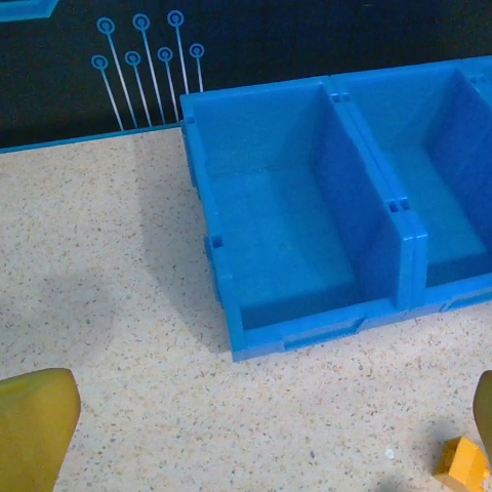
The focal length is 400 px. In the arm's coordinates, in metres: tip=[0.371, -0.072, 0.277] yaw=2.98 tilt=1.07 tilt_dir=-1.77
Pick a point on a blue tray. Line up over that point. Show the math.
Blue tray: pixel (378, 197)
Going straight down, the gripper lands at: (255, 476)
Gap right in the picture ≈ 0.094 m
Gap up in the picture ≈ 0.193 m
Picture right, in the arm's axes = (cos(yaw), sin(yaw)) = (cos(2.98), sin(2.98)) = (-0.987, 0.161)
Picture up, in the arm's axes = (-sin(yaw), cos(yaw)) = (-0.161, -0.987)
Move = gap right * picture right + gap up * picture up = 0.094 * (-0.987, 0.161) + 0.193 * (-0.161, -0.987) = (-0.124, -0.175) m
Goal = tip + move = (0.371, -0.072) + (-0.124, -0.175) = (0.247, -0.247) m
Length of the move = sqrt((-0.124)^2 + (-0.175)^2) = 0.214 m
Lined up already (within 0.02 m)? 0.214 >= 0.02, so no
